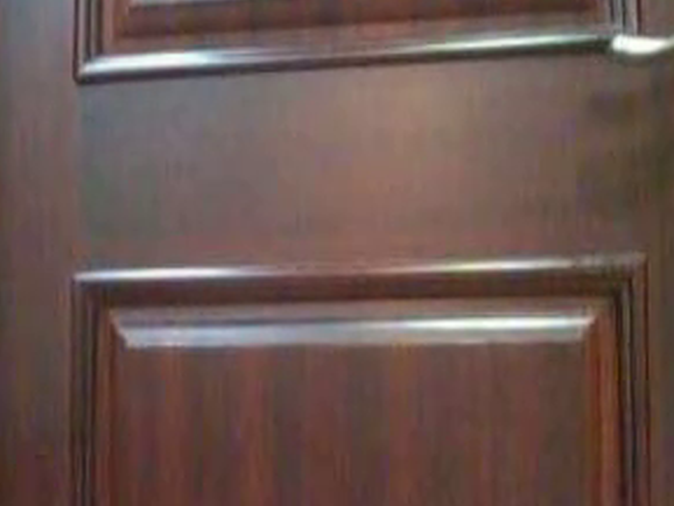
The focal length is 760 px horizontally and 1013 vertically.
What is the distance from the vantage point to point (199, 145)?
0.638 m

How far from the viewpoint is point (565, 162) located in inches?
24.81

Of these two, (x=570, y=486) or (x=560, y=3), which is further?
(x=560, y=3)

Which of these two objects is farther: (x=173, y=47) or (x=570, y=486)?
(x=173, y=47)

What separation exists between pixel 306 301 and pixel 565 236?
0.207m

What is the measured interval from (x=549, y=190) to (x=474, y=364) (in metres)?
0.119

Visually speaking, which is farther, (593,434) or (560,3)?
(560,3)

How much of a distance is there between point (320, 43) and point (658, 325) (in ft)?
1.034

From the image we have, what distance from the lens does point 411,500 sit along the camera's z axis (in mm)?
600

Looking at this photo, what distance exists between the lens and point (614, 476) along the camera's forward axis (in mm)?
599

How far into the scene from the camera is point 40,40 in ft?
2.135

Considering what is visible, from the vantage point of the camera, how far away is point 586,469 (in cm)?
60.0

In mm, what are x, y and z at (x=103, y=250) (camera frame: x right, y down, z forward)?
(-198, -1, 627)

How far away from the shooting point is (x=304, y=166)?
2.081ft

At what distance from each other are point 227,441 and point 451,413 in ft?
0.591

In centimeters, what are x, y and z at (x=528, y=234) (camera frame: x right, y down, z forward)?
(14.8, -0.9, 62.4)

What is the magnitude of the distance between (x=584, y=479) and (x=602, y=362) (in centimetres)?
6.9

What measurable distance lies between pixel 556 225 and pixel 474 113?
0.305 ft

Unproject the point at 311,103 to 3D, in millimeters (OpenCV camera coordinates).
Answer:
(-23, -91, 641)

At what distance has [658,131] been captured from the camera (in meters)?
0.631

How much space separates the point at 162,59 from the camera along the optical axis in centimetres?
64.8
